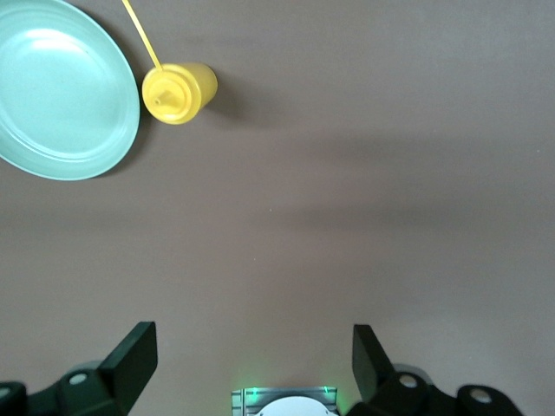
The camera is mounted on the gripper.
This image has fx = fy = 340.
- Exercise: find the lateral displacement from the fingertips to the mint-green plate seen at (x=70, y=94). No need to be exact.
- Taken left-right from the claw, the mint-green plate is located 23 centimetres left.
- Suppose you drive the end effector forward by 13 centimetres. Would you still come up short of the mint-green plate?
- Yes.
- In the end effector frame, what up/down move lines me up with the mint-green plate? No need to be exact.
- Measured in the wrist cam image, the mint-green plate's vertical distance from the end effector's aim line is 17 centimetres up.
